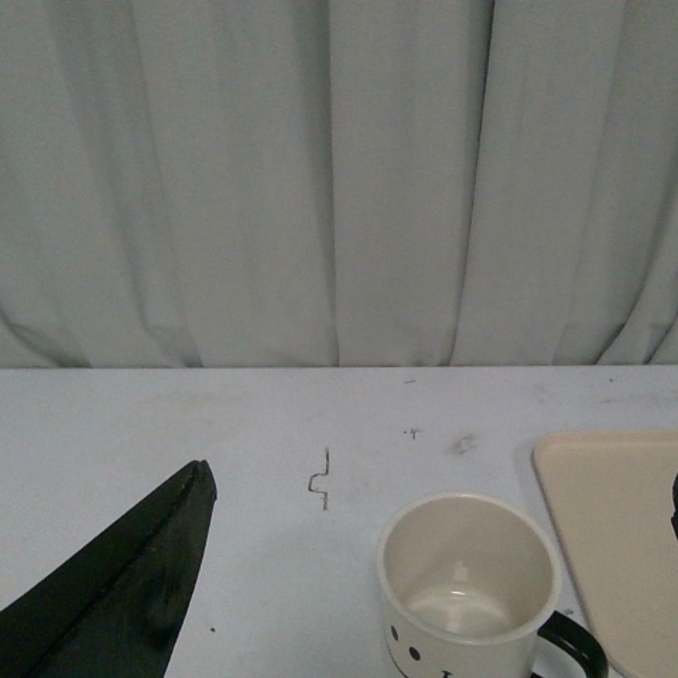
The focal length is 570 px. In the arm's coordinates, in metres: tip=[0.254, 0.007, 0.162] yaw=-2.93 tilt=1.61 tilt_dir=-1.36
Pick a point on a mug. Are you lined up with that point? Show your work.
Mug: pixel (466, 581)
Spot straight below the gripper: below the image
Gap right in the image ≈ 0.056 m
Gap up in the image ≈ 0.179 m
Image right, in the arm's axes = (cos(yaw), sin(yaw)) = (cos(-2.93), sin(-2.93)) = (-0.978, -0.210)
Image up, in the arm's axes = (-sin(yaw), cos(yaw)) = (0.210, -0.978)
Move = gap right × image right + gap up × image up = 0.056 × (-0.978, -0.210) + 0.179 × (0.210, -0.978) = (-0.017, -0.187) m
Target = tip + move = (0.254, 0.007) + (-0.017, -0.187) = (0.237, -0.180) m
Length of the move = √((-0.017)² + (-0.187)²) = 0.188 m
Lined up (within 0.02 m)? 0.188 ≥ 0.02, so no
